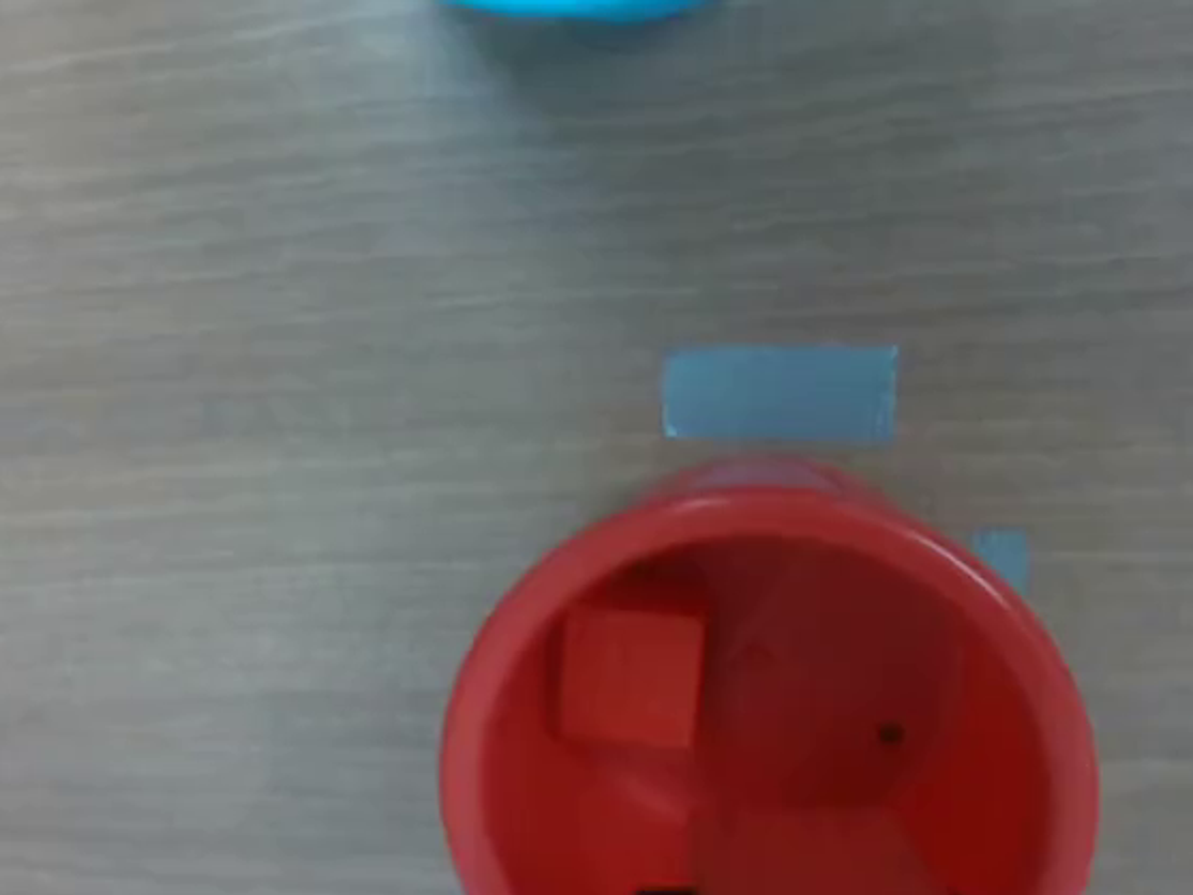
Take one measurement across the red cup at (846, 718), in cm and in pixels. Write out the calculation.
Physical size ≈ 9.2 cm
Opposite edges: (443, 764), (1077, 693)
Size in pixels = √((1077 - 443)² + (764 - 693)²) = 638 px
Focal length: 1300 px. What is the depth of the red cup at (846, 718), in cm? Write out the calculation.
Depth = focal length · physical size / size in pixels = 1300 · 9.2 / 638 = 18.7 cm
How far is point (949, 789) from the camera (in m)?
0.239
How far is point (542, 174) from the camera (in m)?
0.250
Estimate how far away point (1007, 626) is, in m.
0.181
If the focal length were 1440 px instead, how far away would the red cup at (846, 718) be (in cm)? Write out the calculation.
Depth = focal length · physical size / size in pixels = 1440 · 9.2 / 638 = 20.8 cm
